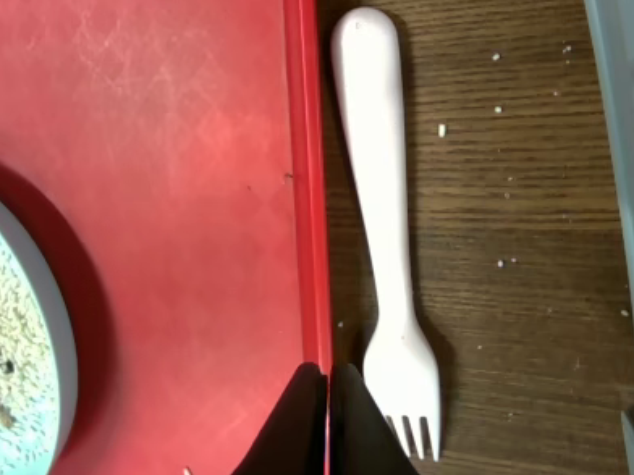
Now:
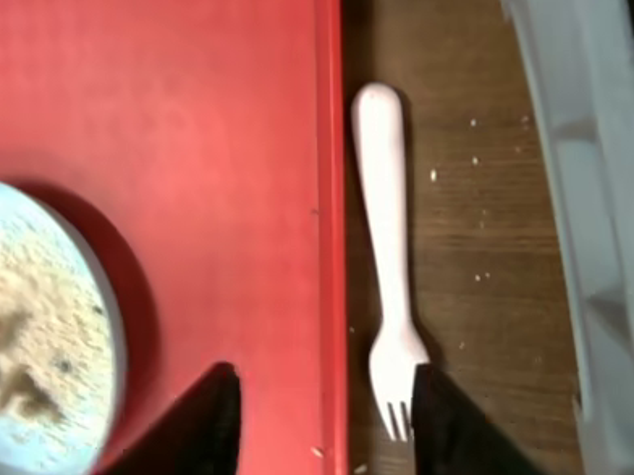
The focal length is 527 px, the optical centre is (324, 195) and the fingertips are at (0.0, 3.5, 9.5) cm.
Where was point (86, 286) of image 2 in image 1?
[22, 276]
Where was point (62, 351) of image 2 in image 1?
[4, 350]
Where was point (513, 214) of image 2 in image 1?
[549, 180]
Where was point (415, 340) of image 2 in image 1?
[419, 339]
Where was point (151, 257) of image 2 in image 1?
[96, 241]
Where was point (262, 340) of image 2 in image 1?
[234, 338]
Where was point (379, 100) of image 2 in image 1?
[368, 31]
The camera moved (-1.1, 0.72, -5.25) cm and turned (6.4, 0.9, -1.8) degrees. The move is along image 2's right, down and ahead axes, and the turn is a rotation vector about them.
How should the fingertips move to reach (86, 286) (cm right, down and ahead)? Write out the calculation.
Match in image 1: (22, 276)
Lens distortion: small
With the camera's turn undone = (22, 276) rotated by (-6.4, -0.9, 1.8) degrees = (0, 329)
Shift in x = 0 − 86 = -86 px
Pixels from centre = 0 − 324 = -324 px
Depth = (focal length × move right − pixels from centre × move ahead) / shift = (527 × (-1.1) − (-324) × (-5.25)) / (-86) = (-579.7 − 1701) / (-86) = -2280.7 / (-86) = 26.5 cm
Right of the camera = (x − centre x) × depth / focal length = (86 − 324) × 26.5 / 527 = -12.0 cm
Down from the camera = (y − centre y) × depth / focal length = (286 − 195) × 26.5 / 527 = 4.6 cm
Offset = (right, down, depth) − fingertips = (-12.0, 4.6, 26.5) − (0.0, 3.5, 9.5) = (-12.0, 1.1, 17.0) cm
Would the fingertips close on that exact spot? no
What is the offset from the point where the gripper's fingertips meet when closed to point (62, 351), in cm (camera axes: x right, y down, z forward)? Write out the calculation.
Match in image 1: (4, 350)
Lens distortion: small
With the camera's turn undone = (4, 350) rotated by (-6.4, -0.9, 1.8) degrees = (-26, 407)
Shift in x = -26 − 62 = -88 px
Pixels from centre = -26 − 324 = -350 px
Depth = (focal length × move right − pixels from centre × move ahead) / shift = (527 × (-1.1) − (-350) × (-5.25)) / (-88) = (-579.7 − 1837.5) / (-88) = -2417.2 / (-88) = 27.5 cm
Right of the camera = (x − centre x) × depth / focal length = (62 − 324) × 27.5 / 527 = -13.7 cm
Down from the camera = (y − centre y) × depth / focal length = (351 − 195) × 27.5 / 527 = 8.1 cm
Offset = (right, down, depth) − fingertips = (-13.7, 8.1, 27.5) − (0.0, 3.5, 9.5) = (-13.7, 4.6, 18.0) cm
Would the fingertips close on that exact spot? no
